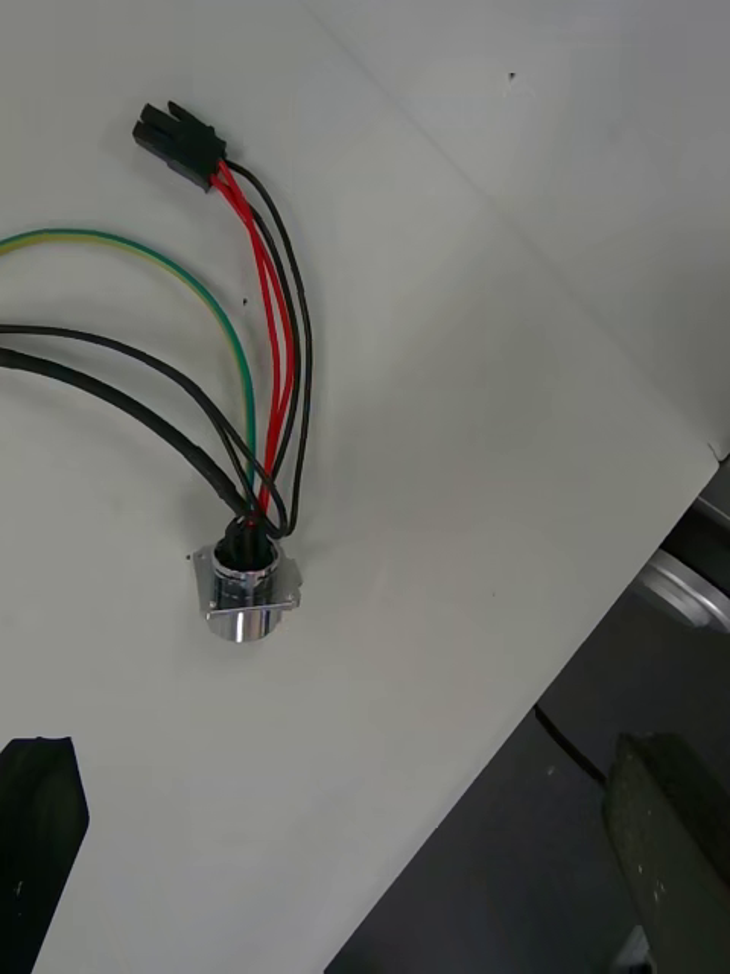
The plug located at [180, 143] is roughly 1.5 cm across.
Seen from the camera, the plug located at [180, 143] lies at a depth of 16.9 cm.
